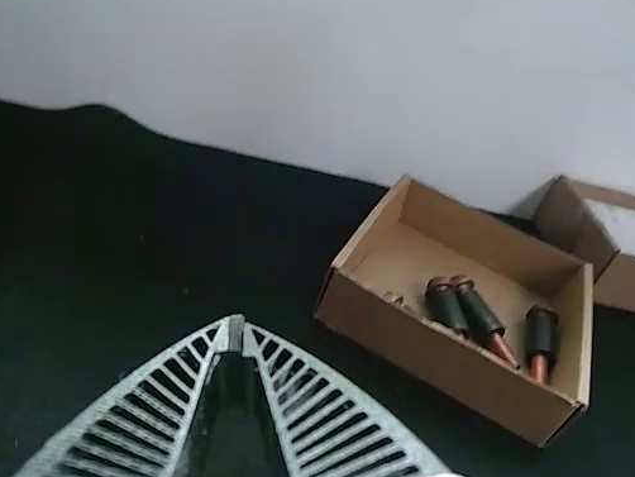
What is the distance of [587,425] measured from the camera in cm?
35.8

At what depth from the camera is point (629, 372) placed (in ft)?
1.374

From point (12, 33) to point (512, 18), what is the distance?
358 mm

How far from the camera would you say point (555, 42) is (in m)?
0.443

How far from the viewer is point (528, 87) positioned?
46.5cm

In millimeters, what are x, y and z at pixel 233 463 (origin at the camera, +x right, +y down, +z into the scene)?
(-39, 103, 262)

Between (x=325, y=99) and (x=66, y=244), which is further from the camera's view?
(x=325, y=99)

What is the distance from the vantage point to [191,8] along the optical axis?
0.398 m

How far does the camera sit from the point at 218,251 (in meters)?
0.376

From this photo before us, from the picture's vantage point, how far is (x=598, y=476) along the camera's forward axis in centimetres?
33.0

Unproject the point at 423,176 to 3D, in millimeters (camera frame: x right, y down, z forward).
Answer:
(92, -54, 507)

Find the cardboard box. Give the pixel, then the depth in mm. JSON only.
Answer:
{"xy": [449, 378], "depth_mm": 341}

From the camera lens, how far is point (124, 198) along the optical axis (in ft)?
1.253

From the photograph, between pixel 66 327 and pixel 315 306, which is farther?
pixel 315 306

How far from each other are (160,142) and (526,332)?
0.309 m

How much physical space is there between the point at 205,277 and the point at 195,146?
0.517 feet

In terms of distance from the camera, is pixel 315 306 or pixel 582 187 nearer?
pixel 315 306

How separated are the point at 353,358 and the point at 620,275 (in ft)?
0.803
